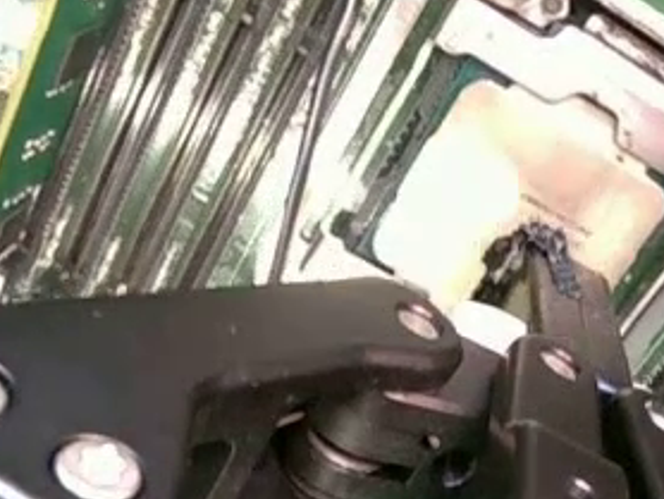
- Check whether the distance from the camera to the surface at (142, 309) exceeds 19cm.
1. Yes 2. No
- 2.
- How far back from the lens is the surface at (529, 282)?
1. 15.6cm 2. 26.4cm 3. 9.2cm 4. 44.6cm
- 1.
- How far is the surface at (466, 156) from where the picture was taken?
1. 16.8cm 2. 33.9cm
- 1.
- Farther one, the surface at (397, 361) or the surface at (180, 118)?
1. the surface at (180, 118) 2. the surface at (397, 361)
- 1.
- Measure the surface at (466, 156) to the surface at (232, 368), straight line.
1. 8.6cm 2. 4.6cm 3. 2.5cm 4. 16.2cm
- 1.
